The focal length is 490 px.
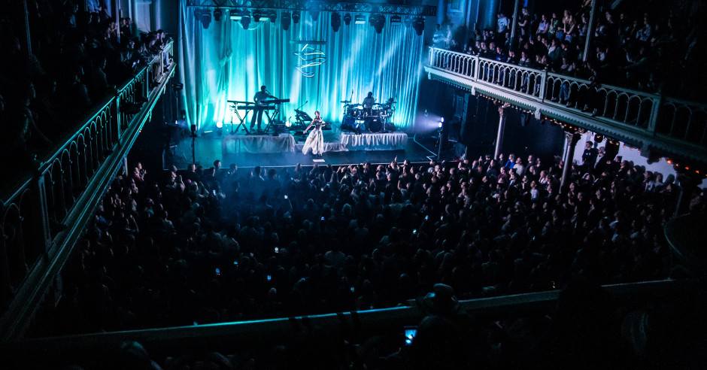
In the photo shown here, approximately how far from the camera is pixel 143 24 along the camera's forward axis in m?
15.7

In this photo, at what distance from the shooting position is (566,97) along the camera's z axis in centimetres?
1196

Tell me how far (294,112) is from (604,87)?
41.8 ft

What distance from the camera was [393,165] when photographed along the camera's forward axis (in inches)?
487

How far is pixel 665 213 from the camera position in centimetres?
945

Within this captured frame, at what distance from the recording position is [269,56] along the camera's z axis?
64.2ft

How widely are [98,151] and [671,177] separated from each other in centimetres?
1145

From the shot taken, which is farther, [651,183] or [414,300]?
[651,183]

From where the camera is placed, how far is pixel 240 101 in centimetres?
1725

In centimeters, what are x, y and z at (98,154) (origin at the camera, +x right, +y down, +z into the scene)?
(-274, -33, 532)

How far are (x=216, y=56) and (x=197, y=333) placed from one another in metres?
19.2

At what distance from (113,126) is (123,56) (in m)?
2.24

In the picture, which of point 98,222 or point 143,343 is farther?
point 98,222

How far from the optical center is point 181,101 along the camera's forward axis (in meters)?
18.7

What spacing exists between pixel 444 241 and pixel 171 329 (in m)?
6.32

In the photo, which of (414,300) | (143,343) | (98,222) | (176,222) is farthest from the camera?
(176,222)

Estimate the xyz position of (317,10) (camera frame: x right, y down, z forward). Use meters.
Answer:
(-1.23, -5.88, 16.62)

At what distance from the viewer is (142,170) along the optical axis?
35.9 feet

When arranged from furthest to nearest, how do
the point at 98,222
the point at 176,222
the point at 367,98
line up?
the point at 367,98
the point at 176,222
the point at 98,222

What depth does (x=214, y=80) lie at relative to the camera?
19.3 m

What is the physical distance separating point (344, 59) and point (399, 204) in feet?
39.9

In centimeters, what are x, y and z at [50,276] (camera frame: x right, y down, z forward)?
(-206, 62, 337)

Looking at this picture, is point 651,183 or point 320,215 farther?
point 651,183
